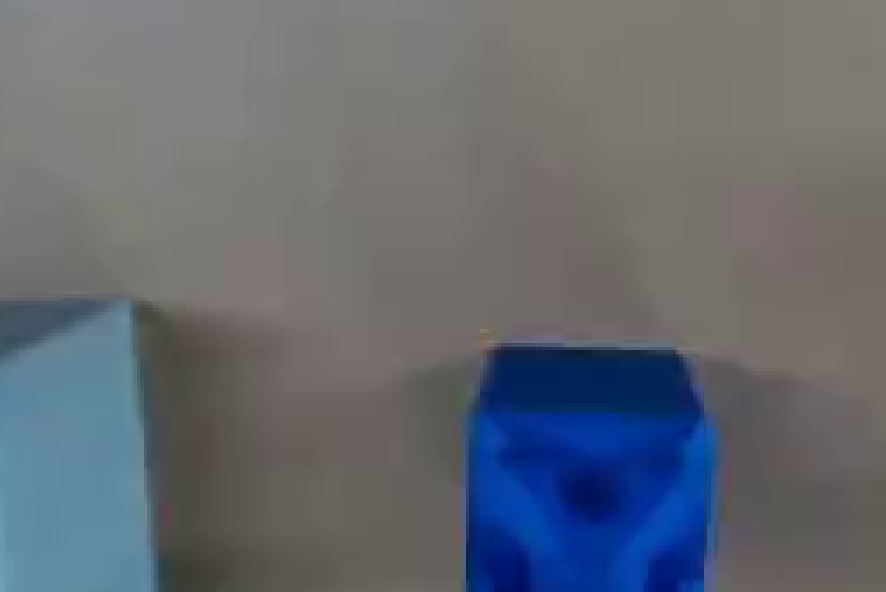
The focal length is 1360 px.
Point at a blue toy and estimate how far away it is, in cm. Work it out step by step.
Position in the image: (586, 499)
Edges: (467, 502), (716, 502)
Size in the image = 716 - 467 = 249 px
Real size ≈ 4.5 cm
Depth = focal length * real size / size in the image = 1360 * 4.5 / 249 = 24.6 cm
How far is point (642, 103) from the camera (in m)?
0.310
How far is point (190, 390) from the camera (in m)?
0.322
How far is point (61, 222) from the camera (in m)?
0.316
